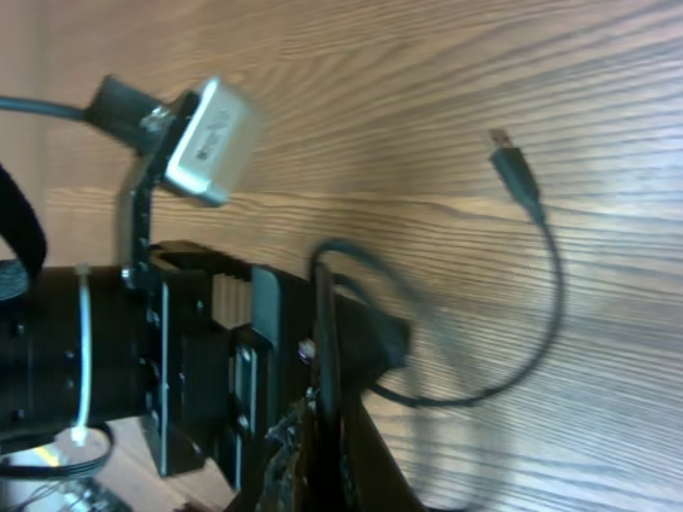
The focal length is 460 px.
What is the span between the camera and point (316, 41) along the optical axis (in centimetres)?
41.1

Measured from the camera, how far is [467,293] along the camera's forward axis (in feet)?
1.107

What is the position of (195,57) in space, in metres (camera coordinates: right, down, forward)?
(-0.163, -0.222, 0.512)

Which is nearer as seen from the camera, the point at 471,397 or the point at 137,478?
the point at 471,397

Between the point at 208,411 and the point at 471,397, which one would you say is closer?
the point at 208,411

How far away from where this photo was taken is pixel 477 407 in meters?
0.335

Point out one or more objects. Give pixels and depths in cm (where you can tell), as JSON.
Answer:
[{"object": "black cable", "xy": [561, 297]}, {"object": "free USB plug", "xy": [507, 152], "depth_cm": 31.7}]

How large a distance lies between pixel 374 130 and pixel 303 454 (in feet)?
1.114

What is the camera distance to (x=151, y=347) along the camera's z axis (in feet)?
0.493

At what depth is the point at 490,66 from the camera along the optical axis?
12.65 inches

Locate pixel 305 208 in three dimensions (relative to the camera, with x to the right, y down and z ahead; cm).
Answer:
(-3.3, -4.4, 42.5)

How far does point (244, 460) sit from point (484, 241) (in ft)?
0.798

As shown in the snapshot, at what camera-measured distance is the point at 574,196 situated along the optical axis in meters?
0.293

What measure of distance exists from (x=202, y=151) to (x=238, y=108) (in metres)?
0.020

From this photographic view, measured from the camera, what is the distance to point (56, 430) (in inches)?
5.68

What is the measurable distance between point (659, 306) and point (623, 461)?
9.8 centimetres

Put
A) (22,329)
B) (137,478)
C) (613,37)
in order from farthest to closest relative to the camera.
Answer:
(137,478) > (613,37) > (22,329)

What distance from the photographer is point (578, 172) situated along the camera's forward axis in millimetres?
292
